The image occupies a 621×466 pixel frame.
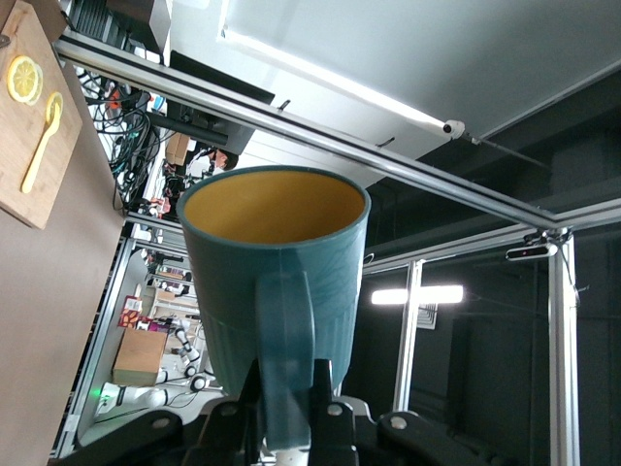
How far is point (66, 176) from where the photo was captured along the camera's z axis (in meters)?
0.821

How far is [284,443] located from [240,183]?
114mm

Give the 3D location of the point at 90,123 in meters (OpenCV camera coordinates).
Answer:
(-0.526, -0.268, 0.881)

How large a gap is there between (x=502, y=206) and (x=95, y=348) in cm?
216.0

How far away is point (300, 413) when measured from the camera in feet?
0.432

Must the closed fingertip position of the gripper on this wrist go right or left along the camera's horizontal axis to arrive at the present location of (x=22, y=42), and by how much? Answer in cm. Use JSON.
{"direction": "left", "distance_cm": 37.4}

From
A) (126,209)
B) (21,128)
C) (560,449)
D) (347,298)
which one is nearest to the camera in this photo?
(347,298)

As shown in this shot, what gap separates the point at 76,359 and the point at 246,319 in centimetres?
165.3

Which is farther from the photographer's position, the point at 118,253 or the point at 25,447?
the point at 118,253

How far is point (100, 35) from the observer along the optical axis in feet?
2.184

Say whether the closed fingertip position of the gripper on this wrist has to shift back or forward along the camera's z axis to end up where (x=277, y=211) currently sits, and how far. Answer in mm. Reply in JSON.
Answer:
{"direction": "forward", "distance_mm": 34}

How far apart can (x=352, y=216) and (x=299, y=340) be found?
0.080 metres

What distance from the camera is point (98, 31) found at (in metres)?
0.661

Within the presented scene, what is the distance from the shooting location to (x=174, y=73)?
0.653 metres

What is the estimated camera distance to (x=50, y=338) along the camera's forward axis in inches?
41.00

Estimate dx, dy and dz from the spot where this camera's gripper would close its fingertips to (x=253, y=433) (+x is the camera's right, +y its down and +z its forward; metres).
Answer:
(-0.010, 0.003, -0.039)

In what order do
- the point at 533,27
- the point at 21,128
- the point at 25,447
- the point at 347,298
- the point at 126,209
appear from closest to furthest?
the point at 347,298
the point at 21,128
the point at 25,447
the point at 126,209
the point at 533,27

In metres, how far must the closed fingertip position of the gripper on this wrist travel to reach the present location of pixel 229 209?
0.083

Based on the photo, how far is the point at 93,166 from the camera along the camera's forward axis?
39.51 inches

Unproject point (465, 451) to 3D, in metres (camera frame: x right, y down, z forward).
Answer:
(0.039, 0.055, 0.096)

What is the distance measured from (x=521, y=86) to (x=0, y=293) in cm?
376.6

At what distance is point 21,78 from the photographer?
0.499 metres

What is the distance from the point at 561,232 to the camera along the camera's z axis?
976mm

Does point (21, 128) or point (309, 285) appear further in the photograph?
point (21, 128)

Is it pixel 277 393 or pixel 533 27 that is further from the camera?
pixel 533 27

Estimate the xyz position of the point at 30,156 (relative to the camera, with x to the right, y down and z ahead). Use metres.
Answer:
(-0.446, -0.127, 0.587)

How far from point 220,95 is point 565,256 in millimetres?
890
